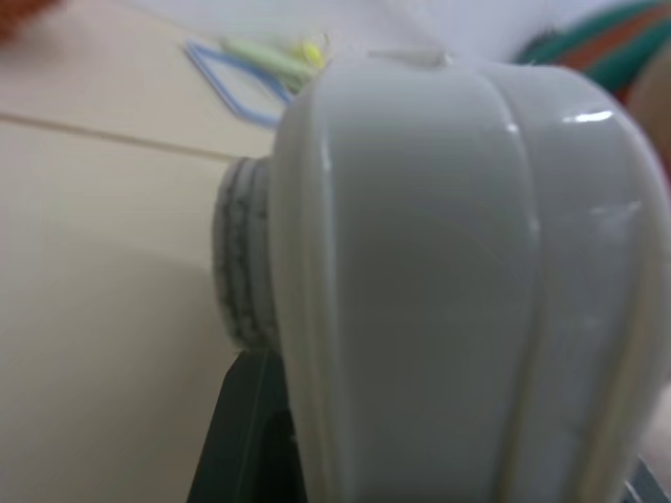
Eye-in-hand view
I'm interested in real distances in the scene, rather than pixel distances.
Q1. For the log: distance between the spot at pixel x=320, y=408 and the spot at pixel x=299, y=264?
A1. About 1.8 cm.

Q2. Range to the spot at pixel x=548, y=465?
A2. About 5.1 cm.

Q3. what's the real distance the spot at pixel x=295, y=156 to the spot at pixel x=477, y=163
A3. About 2.1 cm.

